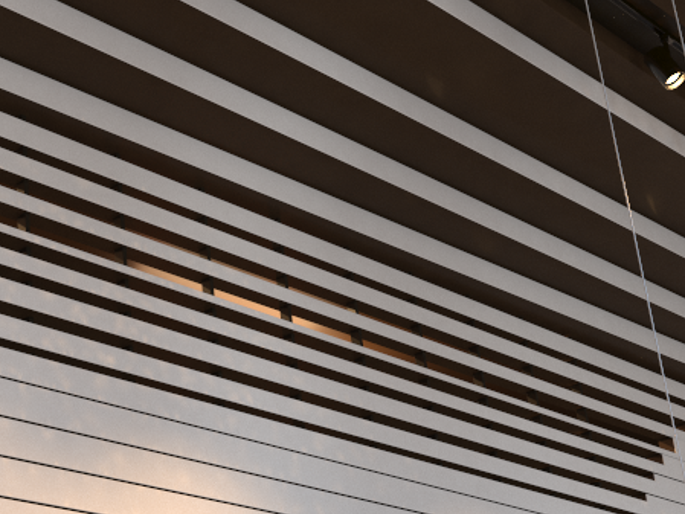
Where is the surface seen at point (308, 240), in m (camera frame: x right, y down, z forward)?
(-0.20, -0.09, 7.82)

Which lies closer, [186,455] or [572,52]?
[186,455]

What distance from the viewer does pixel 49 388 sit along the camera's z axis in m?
5.81

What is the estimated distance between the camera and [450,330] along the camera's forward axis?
28.2 feet

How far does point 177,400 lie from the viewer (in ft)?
21.0

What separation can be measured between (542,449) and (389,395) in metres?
1.42

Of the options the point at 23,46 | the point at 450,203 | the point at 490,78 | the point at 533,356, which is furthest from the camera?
the point at 533,356

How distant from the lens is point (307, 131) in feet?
24.4

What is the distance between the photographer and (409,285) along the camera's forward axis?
8433mm

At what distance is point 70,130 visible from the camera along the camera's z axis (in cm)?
664

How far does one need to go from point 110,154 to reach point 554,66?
101 inches

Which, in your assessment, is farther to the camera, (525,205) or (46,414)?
(525,205)

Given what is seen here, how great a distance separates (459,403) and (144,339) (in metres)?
2.57

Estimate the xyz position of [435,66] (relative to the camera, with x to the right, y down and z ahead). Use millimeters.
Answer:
(487, -1018, 7545)

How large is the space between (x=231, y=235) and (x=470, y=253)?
2103 millimetres

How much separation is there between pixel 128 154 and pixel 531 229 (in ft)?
10.1

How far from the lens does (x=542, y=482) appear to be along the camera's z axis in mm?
8675

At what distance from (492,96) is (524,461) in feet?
7.82

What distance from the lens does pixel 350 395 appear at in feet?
24.5

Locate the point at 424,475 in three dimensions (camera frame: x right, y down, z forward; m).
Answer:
(0.47, 1.25, 7.73)

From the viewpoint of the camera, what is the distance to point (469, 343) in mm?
8774

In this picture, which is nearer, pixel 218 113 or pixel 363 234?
pixel 218 113

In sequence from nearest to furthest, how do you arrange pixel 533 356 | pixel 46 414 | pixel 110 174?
pixel 46 414 → pixel 110 174 → pixel 533 356
